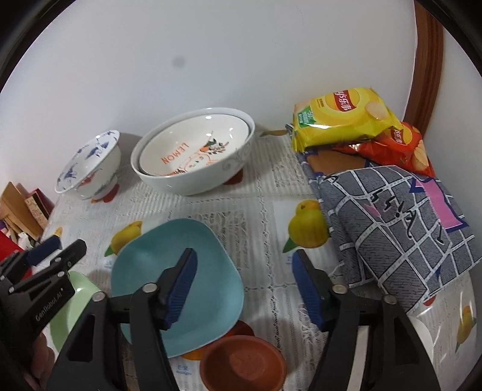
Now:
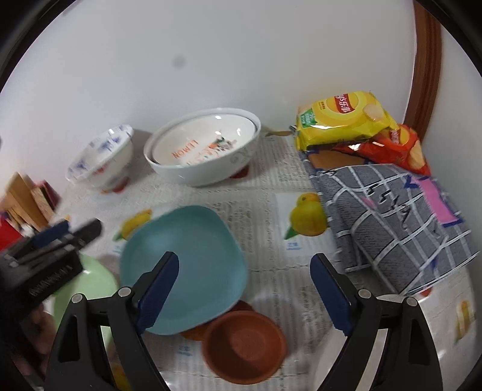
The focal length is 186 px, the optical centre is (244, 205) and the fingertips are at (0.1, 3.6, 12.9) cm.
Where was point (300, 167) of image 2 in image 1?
[298, 170]
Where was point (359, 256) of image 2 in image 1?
[363, 270]
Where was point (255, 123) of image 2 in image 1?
[248, 123]
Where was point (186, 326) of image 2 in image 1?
[182, 349]
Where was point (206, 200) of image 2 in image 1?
[197, 211]
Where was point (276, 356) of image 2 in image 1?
[277, 377]
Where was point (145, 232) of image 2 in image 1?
[136, 248]
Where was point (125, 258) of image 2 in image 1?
[116, 275]
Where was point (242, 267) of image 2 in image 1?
[239, 284]
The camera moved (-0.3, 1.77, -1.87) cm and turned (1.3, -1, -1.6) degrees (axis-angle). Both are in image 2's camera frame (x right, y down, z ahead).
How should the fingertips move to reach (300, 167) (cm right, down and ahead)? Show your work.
Same point in image 1: (298, 170)
Lens distortion: small
With the camera's turn undone = (298, 170) rotated by (-1.3, 1, 1.6) degrees = (302, 176)
Disparity in y = 176 − 167 = 9 px, too small to triangulate
Depth ≈ 29.6 cm
Right of the camera ≈ 9.3 cm
Down from the camera ≈ -6.3 cm
From the fingertips = (right, down, depth) − fingertips = (9.3, -6.3, 29.6) − (0.1, 3.6, 12.9) = (9.2, -9.9, 16.7) cm
Between the fingers? no
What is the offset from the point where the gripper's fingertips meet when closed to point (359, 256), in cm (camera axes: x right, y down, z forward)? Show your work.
Same point in image 1: (363, 270)
Lens distortion: too large to triangulate
Depth ≈ 16.5 cm
Right of the camera ≈ 12.2 cm
Down from the camera ≈ 5.5 cm
From the fingertips = (right, down, depth) − fingertips = (12.2, 5.5, 16.5) − (0.1, 3.6, 12.9) = (12.1, 1.9, 3.6) cm
Between the fingers? no
